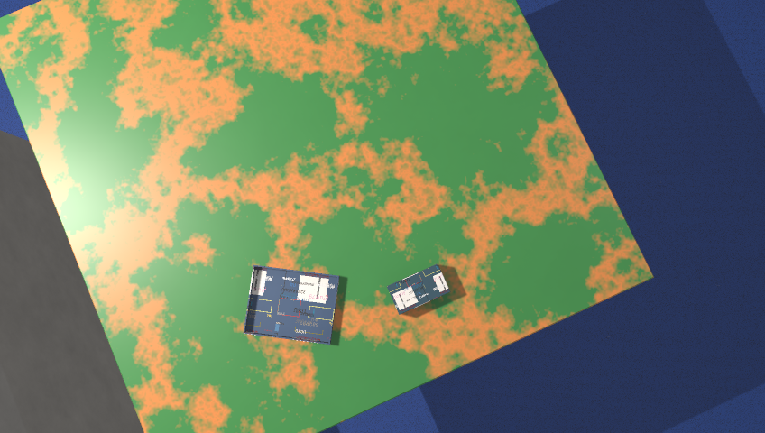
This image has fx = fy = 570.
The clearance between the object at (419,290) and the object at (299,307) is 8 cm.
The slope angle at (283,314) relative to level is 0°.
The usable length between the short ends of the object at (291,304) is 13 cm.
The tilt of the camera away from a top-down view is 6°.
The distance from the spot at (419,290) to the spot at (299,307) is 19 cm.
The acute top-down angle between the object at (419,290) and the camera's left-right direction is 24°.
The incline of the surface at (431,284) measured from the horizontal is 0°.
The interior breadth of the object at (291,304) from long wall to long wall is 10 cm.
